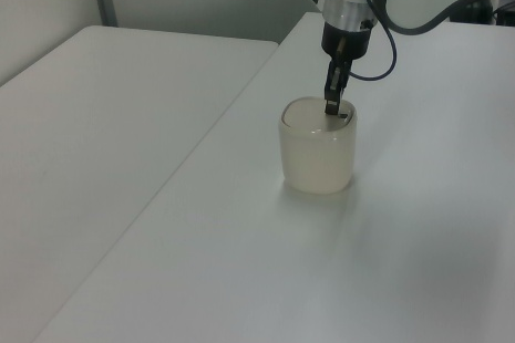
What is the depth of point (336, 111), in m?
1.171
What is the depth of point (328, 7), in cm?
102.1
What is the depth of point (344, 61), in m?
1.068
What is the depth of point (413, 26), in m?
0.897
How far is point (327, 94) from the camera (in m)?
1.107
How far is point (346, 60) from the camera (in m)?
1.066
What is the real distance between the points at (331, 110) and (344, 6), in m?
0.215
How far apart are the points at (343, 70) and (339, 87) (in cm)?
2.9
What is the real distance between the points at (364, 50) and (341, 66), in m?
0.045
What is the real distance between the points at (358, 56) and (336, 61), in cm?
3.5
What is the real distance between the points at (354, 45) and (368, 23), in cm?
4.6
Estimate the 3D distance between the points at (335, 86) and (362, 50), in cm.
7.1
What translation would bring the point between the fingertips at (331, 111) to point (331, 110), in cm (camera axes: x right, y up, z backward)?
-0.2, 0.0, 1.7
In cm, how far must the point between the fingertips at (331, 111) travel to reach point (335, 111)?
2.0
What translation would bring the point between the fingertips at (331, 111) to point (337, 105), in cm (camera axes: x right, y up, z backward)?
0.8, 0.7, 2.0
